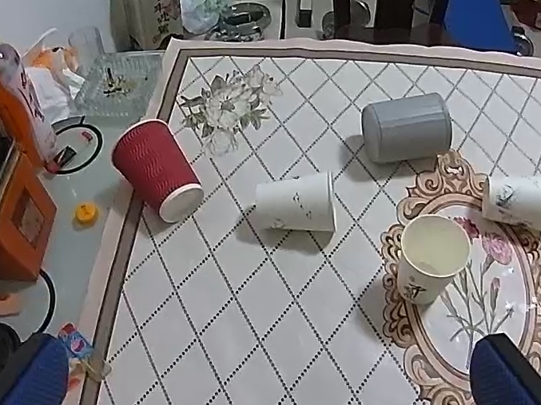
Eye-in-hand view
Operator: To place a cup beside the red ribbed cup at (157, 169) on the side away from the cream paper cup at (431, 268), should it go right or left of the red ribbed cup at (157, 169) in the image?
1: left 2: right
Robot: 1
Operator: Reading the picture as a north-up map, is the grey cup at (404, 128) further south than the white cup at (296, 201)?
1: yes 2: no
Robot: 2
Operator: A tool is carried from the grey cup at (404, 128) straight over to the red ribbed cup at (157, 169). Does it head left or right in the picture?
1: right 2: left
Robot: 2
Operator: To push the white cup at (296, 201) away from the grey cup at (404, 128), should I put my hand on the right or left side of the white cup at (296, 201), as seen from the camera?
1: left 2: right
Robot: 2
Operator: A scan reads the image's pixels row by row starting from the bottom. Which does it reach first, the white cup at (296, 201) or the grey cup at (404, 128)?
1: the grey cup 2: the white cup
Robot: 2
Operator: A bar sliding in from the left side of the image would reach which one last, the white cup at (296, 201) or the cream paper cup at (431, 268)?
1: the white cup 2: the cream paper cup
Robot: 2
